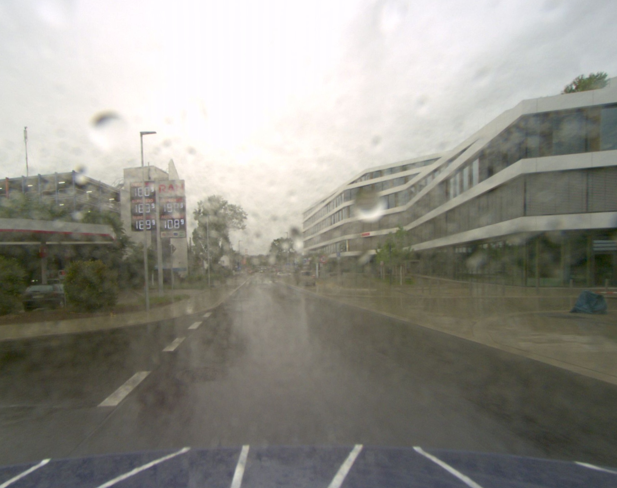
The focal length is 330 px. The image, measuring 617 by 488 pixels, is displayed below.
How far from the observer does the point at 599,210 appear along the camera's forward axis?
28.1 meters

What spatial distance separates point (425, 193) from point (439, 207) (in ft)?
28.9

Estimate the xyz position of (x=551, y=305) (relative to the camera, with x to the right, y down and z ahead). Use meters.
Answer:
(9.89, 2.72, 16.01)

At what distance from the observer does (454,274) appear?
4652 cm

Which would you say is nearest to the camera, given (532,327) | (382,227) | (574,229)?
(532,327)

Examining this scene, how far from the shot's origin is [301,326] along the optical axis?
1035 cm

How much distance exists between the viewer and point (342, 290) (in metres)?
27.9

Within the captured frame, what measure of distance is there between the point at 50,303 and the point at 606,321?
68.0ft

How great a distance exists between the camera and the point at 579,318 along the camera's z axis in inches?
472

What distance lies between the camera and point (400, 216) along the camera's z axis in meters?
75.0

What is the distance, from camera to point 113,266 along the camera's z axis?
3560 centimetres

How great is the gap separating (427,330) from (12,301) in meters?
15.3

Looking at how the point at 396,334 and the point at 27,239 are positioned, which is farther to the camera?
the point at 27,239

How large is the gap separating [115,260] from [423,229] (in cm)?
4816

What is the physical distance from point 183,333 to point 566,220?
28707mm

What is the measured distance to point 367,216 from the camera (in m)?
83.1

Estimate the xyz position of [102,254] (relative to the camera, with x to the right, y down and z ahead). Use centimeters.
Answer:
(-2364, 103, 3463)

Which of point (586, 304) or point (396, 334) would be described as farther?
point (586, 304)

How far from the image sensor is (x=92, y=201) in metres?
41.1

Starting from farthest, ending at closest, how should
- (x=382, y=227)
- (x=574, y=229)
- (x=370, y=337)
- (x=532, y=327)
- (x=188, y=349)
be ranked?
(x=382, y=227), (x=574, y=229), (x=532, y=327), (x=370, y=337), (x=188, y=349)

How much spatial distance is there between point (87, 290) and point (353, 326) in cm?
1075

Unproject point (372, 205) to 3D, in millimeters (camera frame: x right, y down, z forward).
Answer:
(13558, -8550, 82451)

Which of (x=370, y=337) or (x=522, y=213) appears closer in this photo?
(x=370, y=337)
